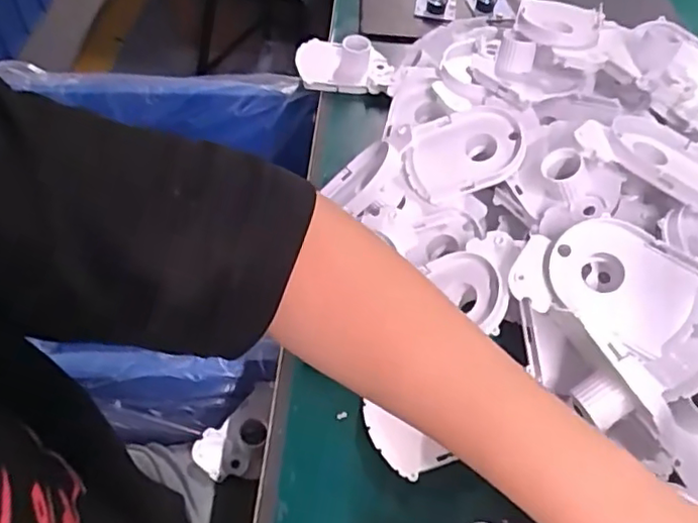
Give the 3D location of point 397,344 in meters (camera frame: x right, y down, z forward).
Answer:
(0.022, 0.038, 0.283)

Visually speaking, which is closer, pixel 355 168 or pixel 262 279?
pixel 262 279

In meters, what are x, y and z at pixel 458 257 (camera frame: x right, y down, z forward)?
(0.073, -0.003, 0.413)

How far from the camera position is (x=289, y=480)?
0.368 metres

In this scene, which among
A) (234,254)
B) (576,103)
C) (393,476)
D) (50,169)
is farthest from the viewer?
(576,103)

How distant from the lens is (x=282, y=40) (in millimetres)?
1644

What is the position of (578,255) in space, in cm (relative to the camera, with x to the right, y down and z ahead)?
(13.9, -0.4, 37.3)

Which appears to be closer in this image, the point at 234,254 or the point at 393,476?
the point at 234,254

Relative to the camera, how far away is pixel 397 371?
283mm

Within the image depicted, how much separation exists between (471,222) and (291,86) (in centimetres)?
43.5

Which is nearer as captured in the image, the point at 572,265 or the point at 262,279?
the point at 262,279

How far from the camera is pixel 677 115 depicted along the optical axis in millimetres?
492

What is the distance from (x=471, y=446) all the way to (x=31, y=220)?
0.197 meters

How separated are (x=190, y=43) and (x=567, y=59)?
1305 millimetres

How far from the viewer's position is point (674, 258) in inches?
14.02

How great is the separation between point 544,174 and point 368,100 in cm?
22.0

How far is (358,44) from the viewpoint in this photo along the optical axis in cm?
56.6

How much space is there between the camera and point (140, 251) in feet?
0.836

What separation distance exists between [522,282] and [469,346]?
0.114m

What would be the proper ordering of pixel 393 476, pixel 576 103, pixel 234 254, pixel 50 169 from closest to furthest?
1. pixel 50 169
2. pixel 234 254
3. pixel 393 476
4. pixel 576 103

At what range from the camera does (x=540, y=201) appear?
1.374ft

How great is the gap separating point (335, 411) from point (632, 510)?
0.192 meters

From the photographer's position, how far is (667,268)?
14.17 inches
